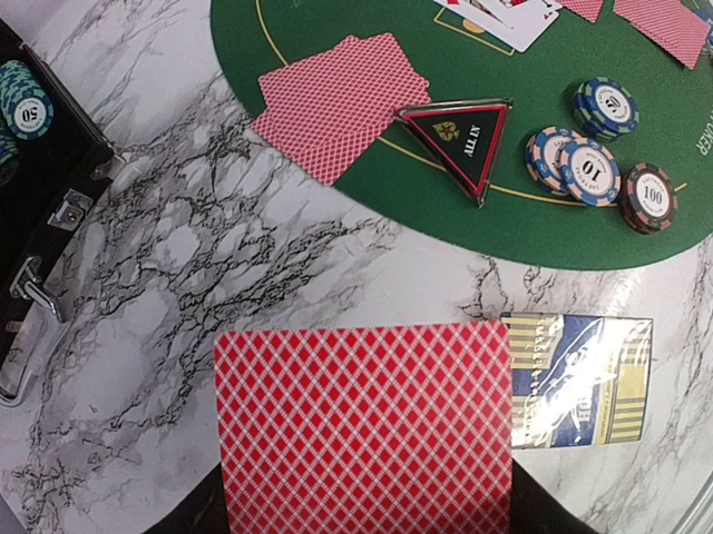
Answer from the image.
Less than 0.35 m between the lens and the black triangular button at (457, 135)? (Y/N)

Y

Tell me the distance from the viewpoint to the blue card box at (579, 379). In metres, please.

0.154 m

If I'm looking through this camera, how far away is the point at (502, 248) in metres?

0.182 m

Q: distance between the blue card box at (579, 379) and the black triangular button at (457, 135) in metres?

0.139 m

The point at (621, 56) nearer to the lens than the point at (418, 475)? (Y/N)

N

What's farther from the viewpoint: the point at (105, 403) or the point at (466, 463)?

The point at (105, 403)

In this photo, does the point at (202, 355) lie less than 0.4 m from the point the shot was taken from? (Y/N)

Y

